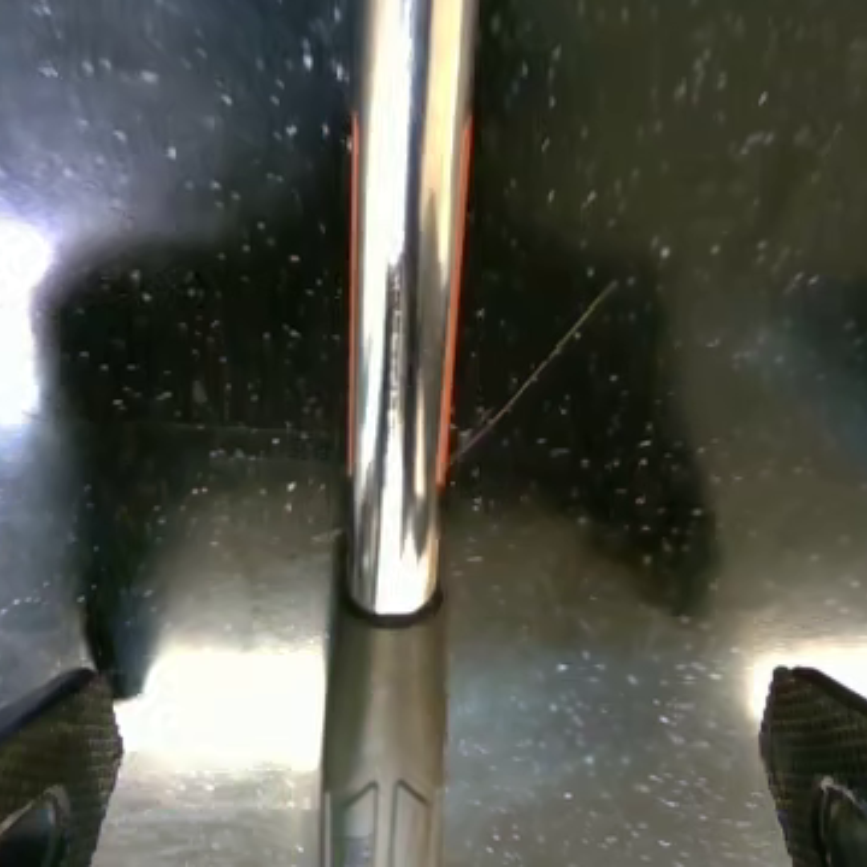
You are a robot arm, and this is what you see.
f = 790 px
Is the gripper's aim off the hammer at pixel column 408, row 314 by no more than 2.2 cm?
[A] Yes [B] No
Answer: B
